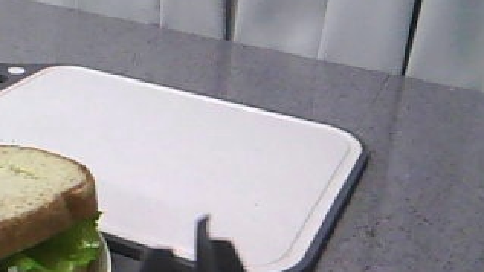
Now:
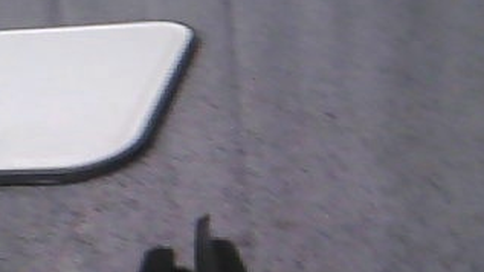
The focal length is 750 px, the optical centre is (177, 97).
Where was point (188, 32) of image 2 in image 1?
[360, 149]
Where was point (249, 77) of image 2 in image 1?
[417, 220]
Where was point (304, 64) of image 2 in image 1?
[476, 223]
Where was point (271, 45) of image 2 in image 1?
[443, 188]
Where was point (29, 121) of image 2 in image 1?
[198, 204]
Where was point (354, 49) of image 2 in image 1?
out of view
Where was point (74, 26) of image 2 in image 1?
[246, 103]
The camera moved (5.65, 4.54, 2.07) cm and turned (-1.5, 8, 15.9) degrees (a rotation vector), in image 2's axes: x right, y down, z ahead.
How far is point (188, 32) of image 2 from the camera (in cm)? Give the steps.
In image 1: (360, 149)
Lens distortion: small
Corrected for the turn = (360, 149) rotated by (1.5, -8, -15.9) degrees = (258, 92)
Shift in x = 258 - 188 = 70 px
Pixels from centre = 258 - 177 = 81 px
Depth = (focal length · move right - pixels from centre · move ahead) / shift = (750 · 5.65 - 81 · 2.07) / 70 = (4237.5 - 167.67) / 70 = 4069.83 / 70 = 58.1 cm
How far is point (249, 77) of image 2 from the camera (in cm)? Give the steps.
In image 1: (417, 220)
Lens distortion: small
Corrected for the turn = (417, 220) rotated by (1.5, -8, -15.9) degrees = (327, 143)
Shift in x = 327 - 249 = 78 px
Pixels from centre = 327 - 177 = 150 px
Depth = (focal length · move right - pixels from centre · move ahead) / shift = (750 · 5.65 - 150 · 2.07) / 78 = (4237.5 - 310.5) / 78 = 3927 / 78 = 50.3 cm
